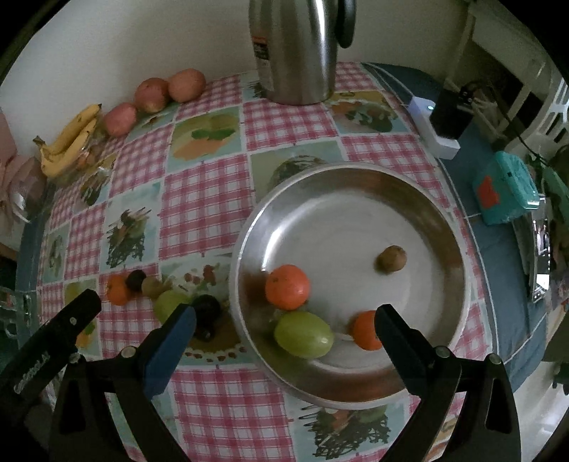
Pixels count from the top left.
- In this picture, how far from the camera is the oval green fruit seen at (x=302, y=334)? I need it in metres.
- 0.160 metres
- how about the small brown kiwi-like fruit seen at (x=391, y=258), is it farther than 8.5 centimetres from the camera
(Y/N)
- Y
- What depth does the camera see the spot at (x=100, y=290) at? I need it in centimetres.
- 22.2 centimetres
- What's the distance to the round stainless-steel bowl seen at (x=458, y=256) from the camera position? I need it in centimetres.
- 16.8 centimetres
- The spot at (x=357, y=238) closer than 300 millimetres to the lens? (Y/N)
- Y
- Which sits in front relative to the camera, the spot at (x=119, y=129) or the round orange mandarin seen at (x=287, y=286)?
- the round orange mandarin seen at (x=287, y=286)
